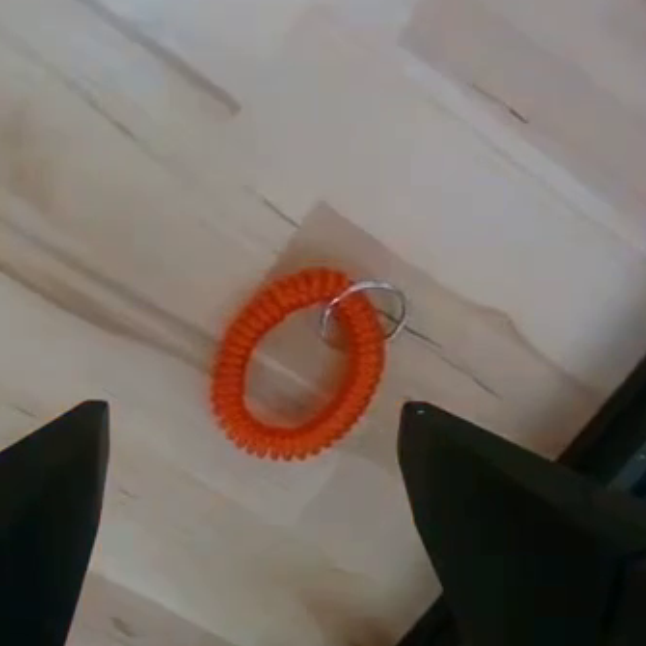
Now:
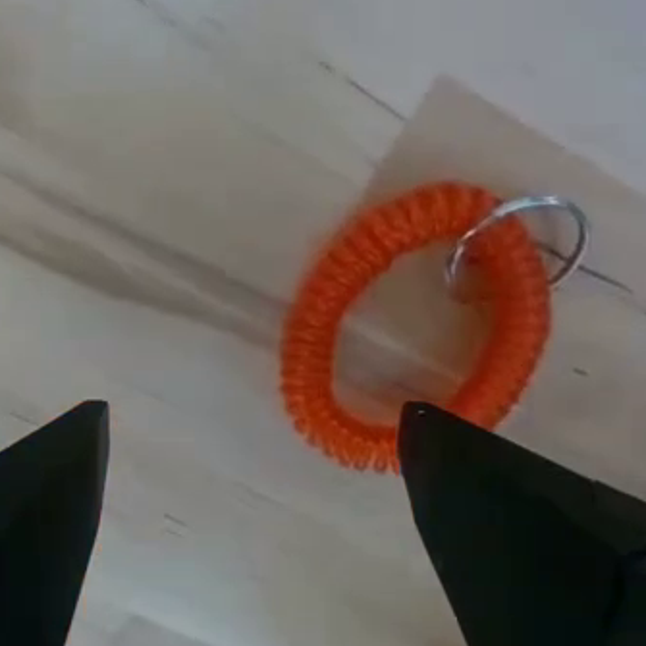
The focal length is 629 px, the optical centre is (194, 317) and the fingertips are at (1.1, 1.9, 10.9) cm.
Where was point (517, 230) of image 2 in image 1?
[364, 301]
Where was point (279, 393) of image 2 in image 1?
[208, 401]
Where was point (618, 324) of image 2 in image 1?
[429, 367]
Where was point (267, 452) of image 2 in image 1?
[198, 444]
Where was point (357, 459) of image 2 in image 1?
[259, 451]
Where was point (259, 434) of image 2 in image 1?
[192, 431]
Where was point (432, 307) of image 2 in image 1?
[311, 348]
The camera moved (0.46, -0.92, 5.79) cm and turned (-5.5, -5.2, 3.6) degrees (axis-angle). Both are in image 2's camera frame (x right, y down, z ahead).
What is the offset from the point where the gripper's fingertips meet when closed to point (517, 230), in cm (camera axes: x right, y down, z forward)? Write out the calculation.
In image 1: (364, 301)
Lens distortion: small
With the camera's turn undone = (364, 301) rotated by (5.5, 5.2, -3.6) degrees = (425, 226)
Parallax in x = 425 − 517 = -92 px
Pixels from centre = 425 − 194 = 231 px
Depth = (focal length × move right − pixels from centre × move ahead) / parallax = (629 × 0.46 − 231 × 5.79) / (-92) = (289.34 − 1337.49) / (-92) = -1048.15 / (-92) = 11.4 cm
Right of the camera = (x − centre x) × depth / focal length = (517 − 194) × 11.4 / 629 = 5.9 cm
Down from the camera = (y − centre y) × depth / focal length = (230 − 317) × 11.4 / 629 = -1.6 cm
From the fingertips = (right, down, depth) − fingertips = (5.9, -1.6, 11.4) − (1.1, 1.9, 10.9) = (4.8, -3.5, 0.5) cm
If I closed now, would that point be between the fingertips? no
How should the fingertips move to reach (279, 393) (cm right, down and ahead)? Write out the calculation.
In image 1: (208, 401)
Lens distortion: small
With the camera's turn undone = (208, 401) rotated by (5.5, 5.2, -3.6) degrees = (268, 338)
Parallax in y = 338 − 393 = -55 px
Pixels from centre = 338 − 317 = 21 px
Depth = (focal length × move down − pixels from centre × move ahead) / parallax = (629 × (-0.92) − 21 × 5.79) / (-55) = (-578.68 − 121.59) / (-55) = -700.27 / (-55) = 12.7 cm
Right of the camera = (x − centre x) × depth / focal length = (279 − 194) × 12.7 / 629 = 1.7 cm
Down from the camera = (y − centre y) × depth / focal length = (393 − 317) × 12.7 / 629 = 1.5 cm
From the fingertips = (right, down, depth) − fingertips = (1.7, 1.5, 12.7) − (1.1, 1.9, 10.9) = (0.6, -0.4, 1.8) cm
If I closed now, would that point be between the fingertips? no
